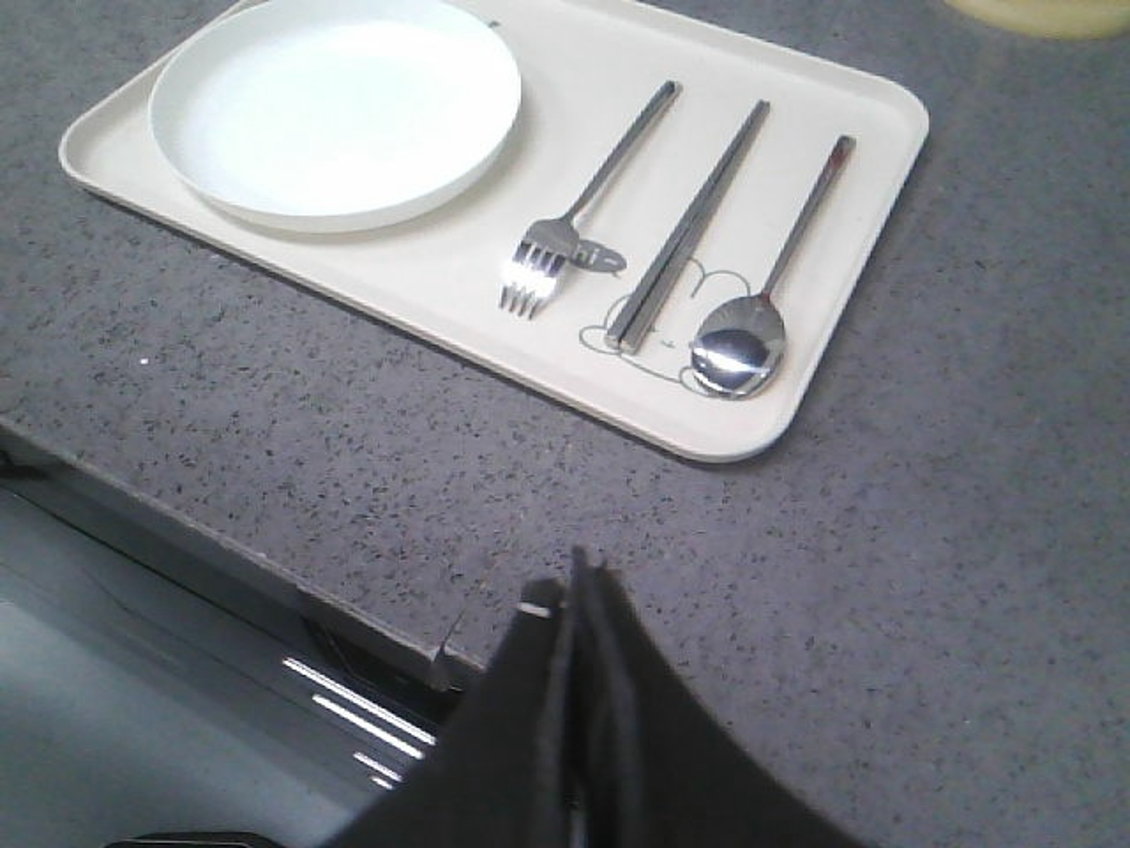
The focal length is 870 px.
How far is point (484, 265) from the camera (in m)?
0.402
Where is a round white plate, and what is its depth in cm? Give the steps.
Pixel: (315, 115)
Edge pixels: (150, 116), (514, 116)
Span in pixels = 514 - 150 = 364 px
Physical span ~ 17.9 cm
Depth = focal length * physical span / span in pixels = 870 * 17.9 / 364 = 42.8 cm
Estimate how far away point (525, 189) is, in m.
0.430
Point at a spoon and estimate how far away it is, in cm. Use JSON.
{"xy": [738, 343], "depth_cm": 36.7}
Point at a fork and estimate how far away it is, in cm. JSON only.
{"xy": [551, 239], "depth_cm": 39.6}
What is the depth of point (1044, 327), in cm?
38.7
